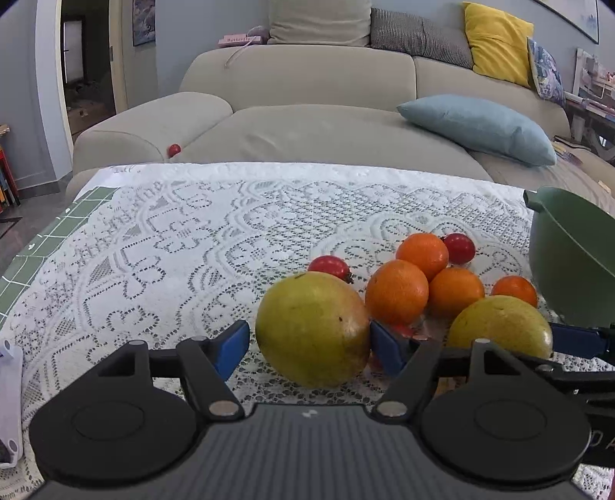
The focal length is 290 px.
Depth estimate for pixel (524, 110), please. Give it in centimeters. 95.1 cm.
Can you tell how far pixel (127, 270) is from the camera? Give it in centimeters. 23.7 cm.
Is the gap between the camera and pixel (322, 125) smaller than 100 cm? Yes.
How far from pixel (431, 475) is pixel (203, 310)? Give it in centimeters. 19.8 cm.
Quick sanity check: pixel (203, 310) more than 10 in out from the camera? No.
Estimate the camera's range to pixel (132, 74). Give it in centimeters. 187.1 cm.
